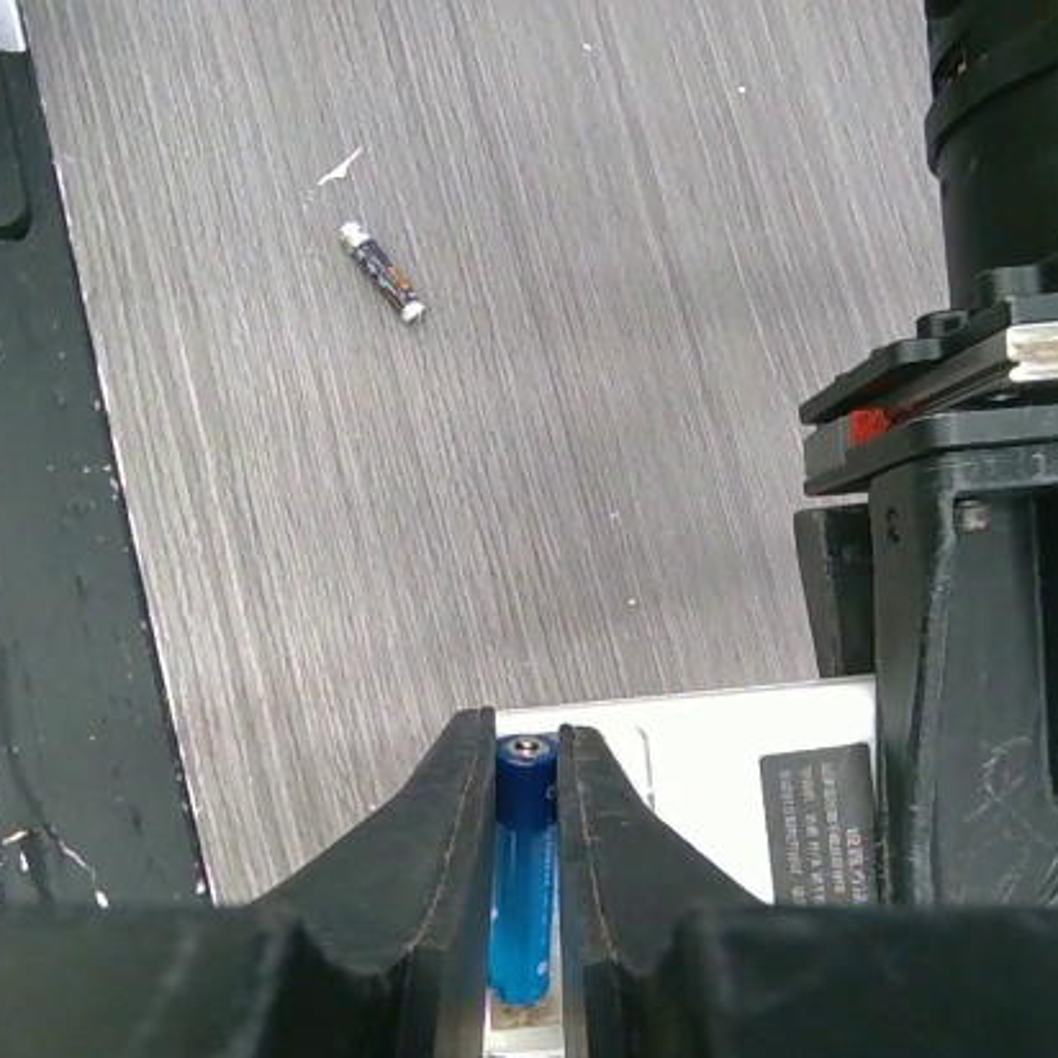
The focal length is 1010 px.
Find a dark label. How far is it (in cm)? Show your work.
Pixel: (815, 794)
Edge pixels: (770, 834), (874, 823)
Span in pixels = √((874 - 770)² + (834 - 823)²) = 105 px
Real span ≈ 1.6 cm
Distance from the camera = focal length × real span / span in pixels = 1010 × 1.6 / 105 = 15.4 cm
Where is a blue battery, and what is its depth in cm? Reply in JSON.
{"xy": [525, 763], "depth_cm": 13.4}
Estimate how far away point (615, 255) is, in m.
0.409
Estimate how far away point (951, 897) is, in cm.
14.4
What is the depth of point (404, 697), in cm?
35.7
